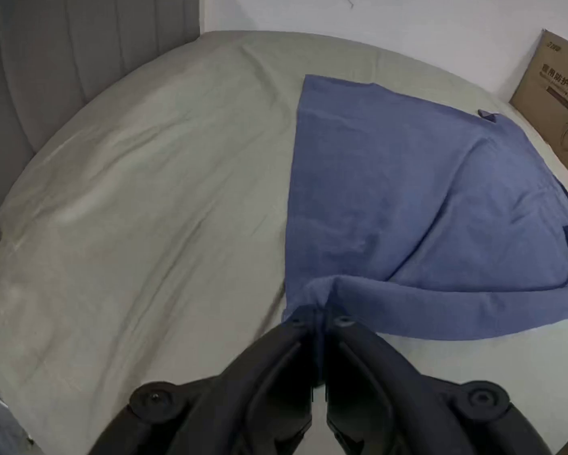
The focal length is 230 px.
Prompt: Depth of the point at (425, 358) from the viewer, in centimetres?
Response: 12.5cm.

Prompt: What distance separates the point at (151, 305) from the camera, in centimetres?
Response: 14.5cm.

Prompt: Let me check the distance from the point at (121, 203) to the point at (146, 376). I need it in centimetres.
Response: 15.5cm.

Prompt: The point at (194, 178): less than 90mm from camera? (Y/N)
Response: N.

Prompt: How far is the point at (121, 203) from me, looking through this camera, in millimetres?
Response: 192mm.

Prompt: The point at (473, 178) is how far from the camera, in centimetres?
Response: 22.8cm.

